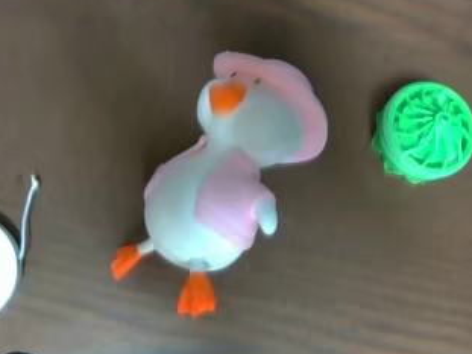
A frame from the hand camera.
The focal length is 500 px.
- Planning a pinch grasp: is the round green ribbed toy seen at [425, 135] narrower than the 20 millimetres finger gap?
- No.
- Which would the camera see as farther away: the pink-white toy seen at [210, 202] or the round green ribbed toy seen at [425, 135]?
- The round green ribbed toy.
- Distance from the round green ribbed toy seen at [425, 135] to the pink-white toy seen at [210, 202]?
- ~0.122 metres.
